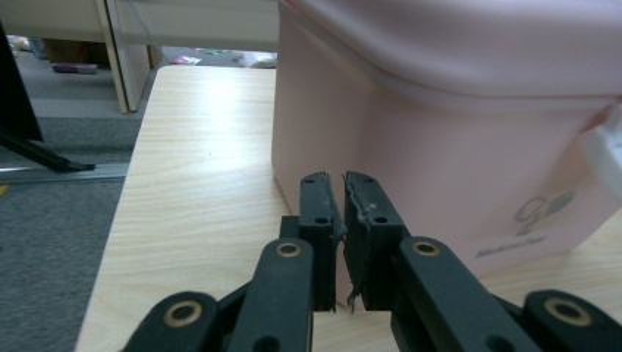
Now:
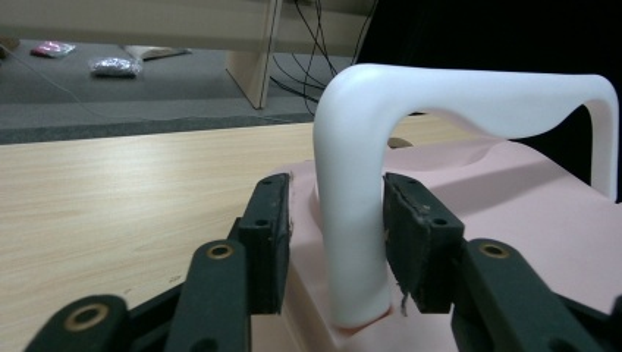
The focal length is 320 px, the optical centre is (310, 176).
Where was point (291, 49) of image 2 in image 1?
hidden
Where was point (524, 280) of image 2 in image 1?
on the gripper
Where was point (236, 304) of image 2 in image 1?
on the gripper
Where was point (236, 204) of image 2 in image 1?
hidden
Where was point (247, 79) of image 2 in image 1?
hidden
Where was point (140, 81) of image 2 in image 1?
hidden
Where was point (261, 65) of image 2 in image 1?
hidden
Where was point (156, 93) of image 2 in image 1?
hidden
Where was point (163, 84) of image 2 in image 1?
hidden
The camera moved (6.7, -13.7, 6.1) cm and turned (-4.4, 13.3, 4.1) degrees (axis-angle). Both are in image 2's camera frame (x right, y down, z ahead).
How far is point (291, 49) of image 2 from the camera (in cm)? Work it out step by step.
Match in image 1: hidden, so can't triangulate
Estimated depth ≈ 159.3 cm
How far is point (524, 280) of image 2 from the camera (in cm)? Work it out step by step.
Match in image 1: it moves with the camera, so can't triangulate
Estimated depth ≈ 5.9 cm
